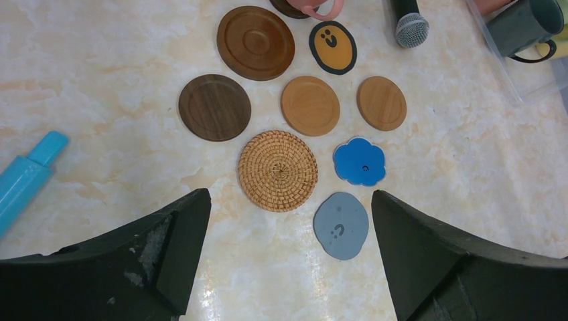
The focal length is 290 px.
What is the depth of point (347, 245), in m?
0.393
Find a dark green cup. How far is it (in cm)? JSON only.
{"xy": [525, 26], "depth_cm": 51.5}
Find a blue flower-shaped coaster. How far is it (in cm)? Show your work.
Location: (358, 156)
Endpoints: (359, 138), (359, 184)
Apparent size = 184 - 138 = 46 px
Physical size ≈ 7.0 cm
Depth = focal length × physical size / apparent size = 290 × 7.0 / 46 = 44.1 cm
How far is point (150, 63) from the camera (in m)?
0.357
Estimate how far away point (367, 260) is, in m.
0.401
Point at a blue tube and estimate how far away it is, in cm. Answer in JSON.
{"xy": [24, 177], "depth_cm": 27.0}
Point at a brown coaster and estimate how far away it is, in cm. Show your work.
Location: (276, 163)
Endpoints: (248, 142), (305, 199)
Apparent size = √((305 - 248)² + (199 - 142)²) = 81 px
Physical size ≈ 10.5 cm
Depth = focal length × physical size / apparent size = 290 × 10.5 / 81 = 37.6 cm
